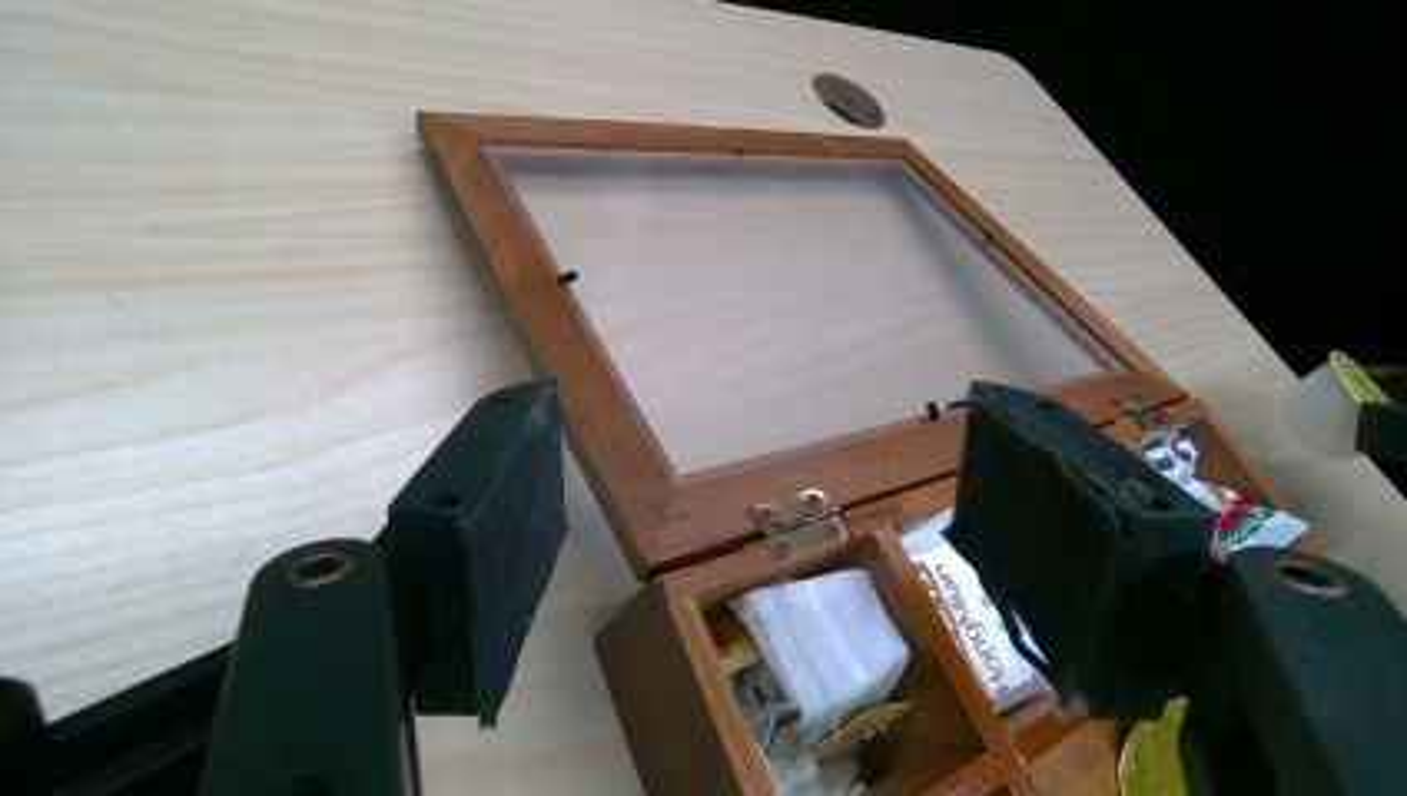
Query: open gripper how much for the hinge at (798, 522)?
Result: Roughly 1.4 cm.
Query: How far back from the lens is the hinge at (798, 522)?
Result: Maybe 17.9 cm.
Query: I want to know how far the hinge at (798, 522) is from the box at (768, 290).
Result: Around 14.4 cm, point to point.
